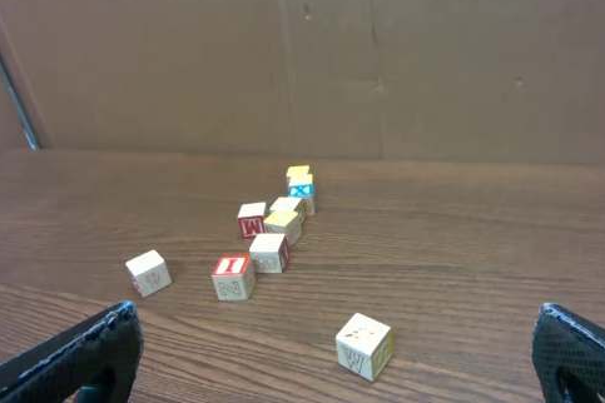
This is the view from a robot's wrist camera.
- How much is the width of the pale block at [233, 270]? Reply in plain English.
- The pale block at [233, 270] has a width of 1.5 inches.
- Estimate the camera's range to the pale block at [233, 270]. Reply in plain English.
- The pale block at [233, 270] lies at roughly 14.8 inches from the camera.
